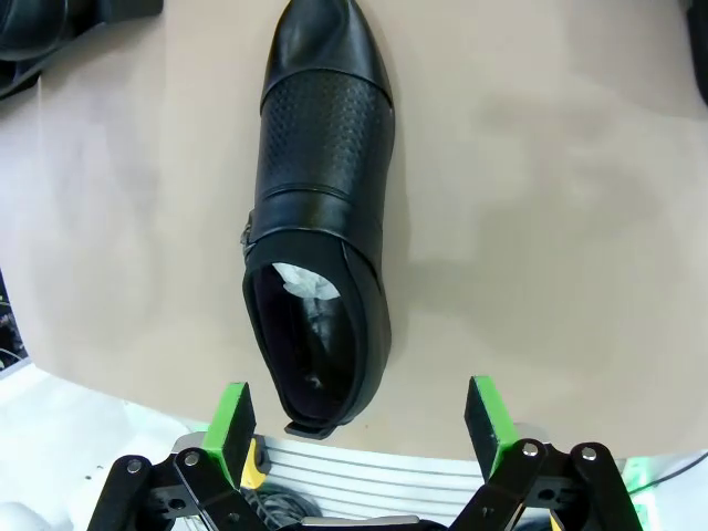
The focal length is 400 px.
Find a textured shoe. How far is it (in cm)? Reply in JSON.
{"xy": [318, 38], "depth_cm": 20.3}
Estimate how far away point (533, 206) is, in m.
0.232
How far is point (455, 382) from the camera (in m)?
0.284
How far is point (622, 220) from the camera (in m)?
0.215
